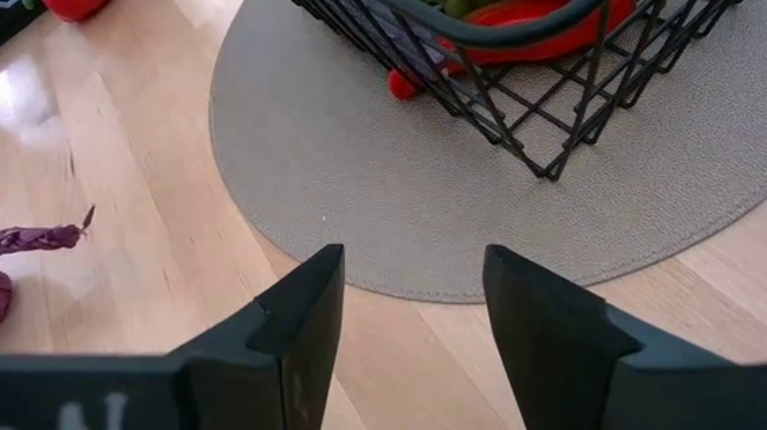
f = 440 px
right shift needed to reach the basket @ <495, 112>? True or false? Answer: True
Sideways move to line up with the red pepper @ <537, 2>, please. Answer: Right by 7.0 cm
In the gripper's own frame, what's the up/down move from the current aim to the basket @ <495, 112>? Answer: Up by 2.8 cm
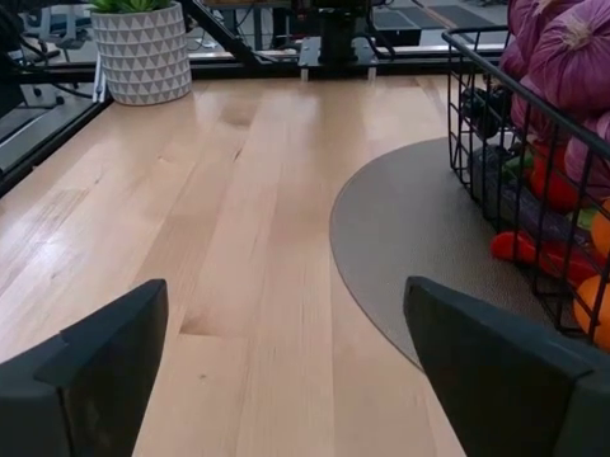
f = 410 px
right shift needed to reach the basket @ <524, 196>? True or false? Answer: True
